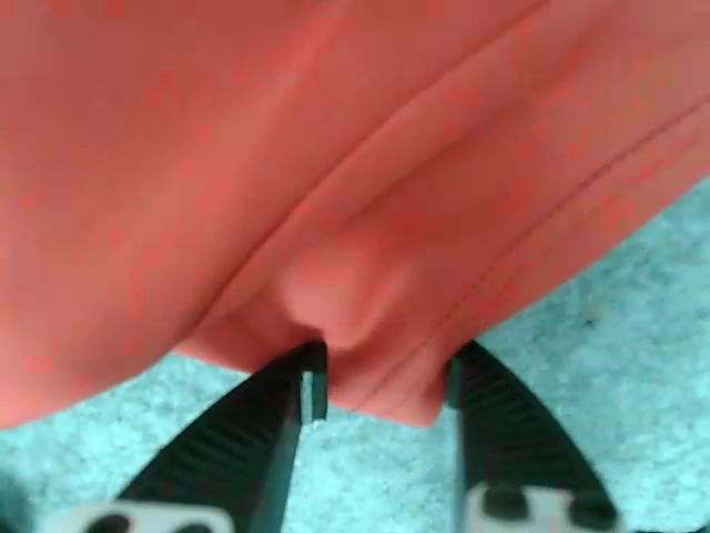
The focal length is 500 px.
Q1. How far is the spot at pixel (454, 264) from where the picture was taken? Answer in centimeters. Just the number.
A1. 10.4

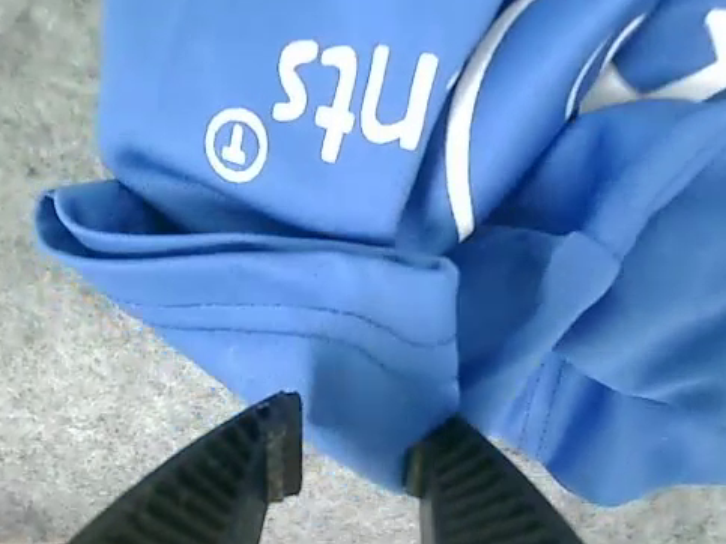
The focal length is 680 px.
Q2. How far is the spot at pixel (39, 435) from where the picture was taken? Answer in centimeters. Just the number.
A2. 22.3

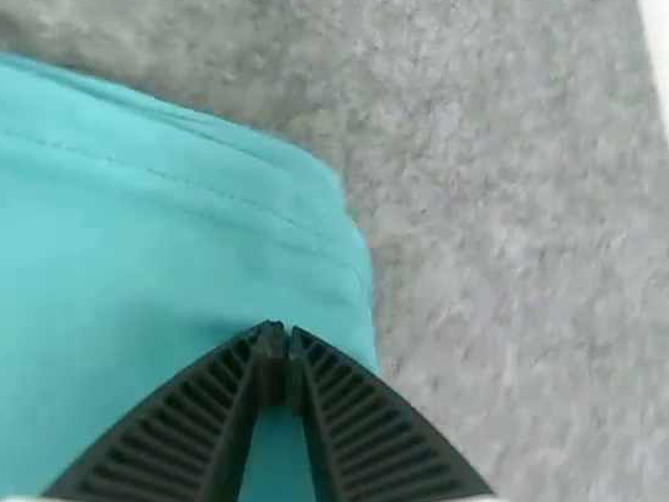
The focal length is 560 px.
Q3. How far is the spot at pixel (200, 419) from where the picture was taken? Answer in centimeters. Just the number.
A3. 9.8

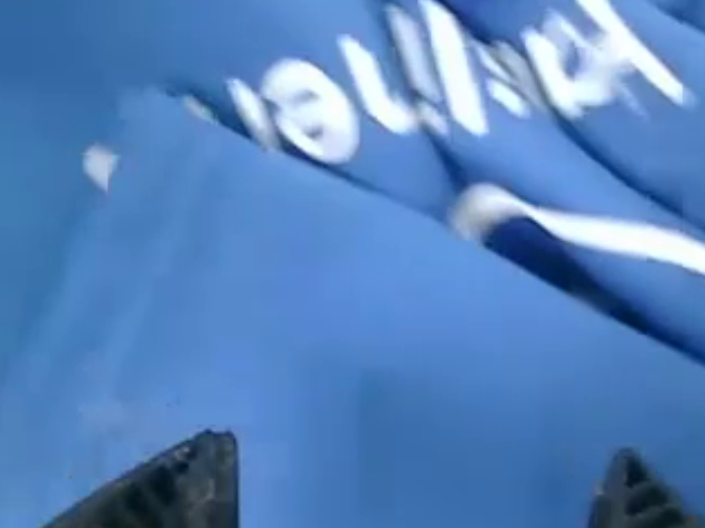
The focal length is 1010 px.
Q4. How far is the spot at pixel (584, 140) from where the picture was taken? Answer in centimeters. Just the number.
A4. 16.5

